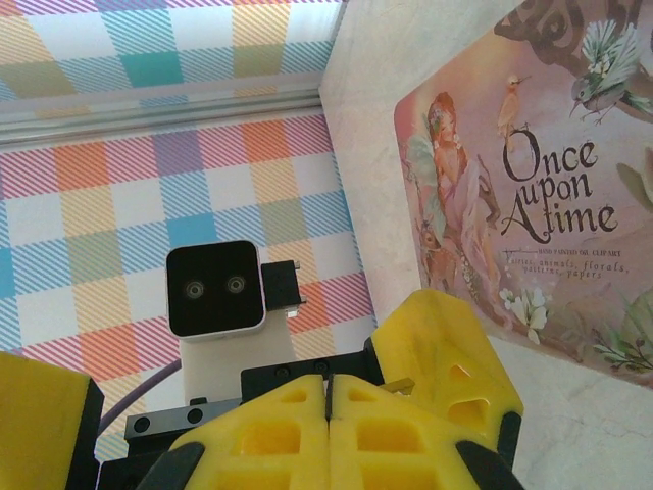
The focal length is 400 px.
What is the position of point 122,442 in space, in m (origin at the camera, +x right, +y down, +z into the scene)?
(-0.316, 0.312, 0.631)

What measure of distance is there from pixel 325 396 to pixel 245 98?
31.98 inches

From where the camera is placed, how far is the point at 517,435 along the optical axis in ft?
0.349

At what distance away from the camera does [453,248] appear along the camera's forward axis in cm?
28.5

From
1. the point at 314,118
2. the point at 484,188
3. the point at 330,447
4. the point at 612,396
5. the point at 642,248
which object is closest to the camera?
the point at 330,447

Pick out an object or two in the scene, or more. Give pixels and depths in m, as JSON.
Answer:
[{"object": "pink illustrated tin box", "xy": [531, 204], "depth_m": 0.209}]

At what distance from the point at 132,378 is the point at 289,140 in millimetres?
541

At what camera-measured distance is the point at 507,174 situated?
0.726 ft

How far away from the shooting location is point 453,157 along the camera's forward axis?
0.264 metres

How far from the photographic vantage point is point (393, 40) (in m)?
0.478

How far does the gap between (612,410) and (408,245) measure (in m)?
0.304

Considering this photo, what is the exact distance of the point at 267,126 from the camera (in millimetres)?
835

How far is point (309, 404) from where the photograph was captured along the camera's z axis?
7.6cm

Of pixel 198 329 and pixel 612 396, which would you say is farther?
pixel 612 396

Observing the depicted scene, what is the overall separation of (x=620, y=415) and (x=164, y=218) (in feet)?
2.357

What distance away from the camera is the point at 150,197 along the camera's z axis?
2.494 ft

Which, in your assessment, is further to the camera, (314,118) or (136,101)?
(314,118)

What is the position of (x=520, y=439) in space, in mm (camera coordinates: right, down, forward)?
(196, 190, 391)
